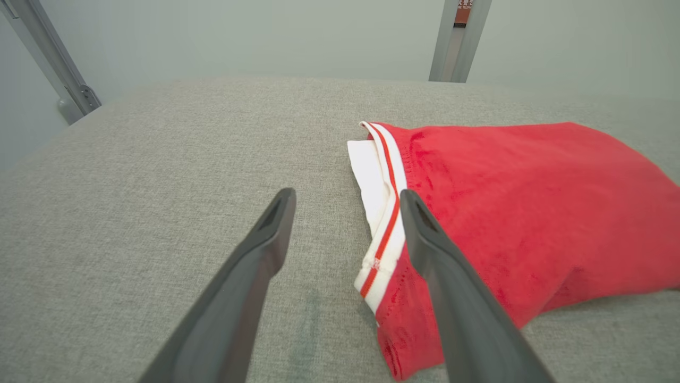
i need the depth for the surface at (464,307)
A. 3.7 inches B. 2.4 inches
B
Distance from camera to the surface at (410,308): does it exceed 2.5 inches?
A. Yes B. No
A
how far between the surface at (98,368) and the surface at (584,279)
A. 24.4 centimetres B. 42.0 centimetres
A
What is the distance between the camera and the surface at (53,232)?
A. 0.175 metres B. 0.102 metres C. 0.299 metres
A
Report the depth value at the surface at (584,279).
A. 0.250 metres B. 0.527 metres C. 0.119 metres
C
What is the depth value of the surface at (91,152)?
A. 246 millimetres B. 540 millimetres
A
